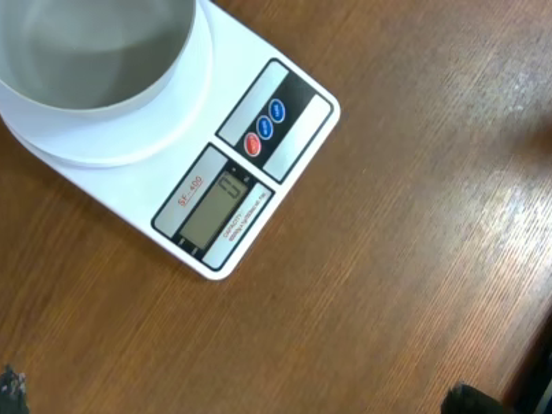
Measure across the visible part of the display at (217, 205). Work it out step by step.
True size ≈ 5.1 cm
Edge pixels: (192, 241), (236, 179)
Apparent size = √((236 - 192)² + (241 - 179)²) = 76 px
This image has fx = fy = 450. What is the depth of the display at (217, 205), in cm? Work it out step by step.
Depth = focal length × true size / apparent size = 450 × 5.1 / 76 = 30.2 cm
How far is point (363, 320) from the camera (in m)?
0.318
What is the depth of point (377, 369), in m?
0.316
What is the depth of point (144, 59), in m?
0.273
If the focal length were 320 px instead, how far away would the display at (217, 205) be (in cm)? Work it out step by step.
Depth = focal length × true size / apparent size = 320 × 5.1 / 76 = 21.5 cm
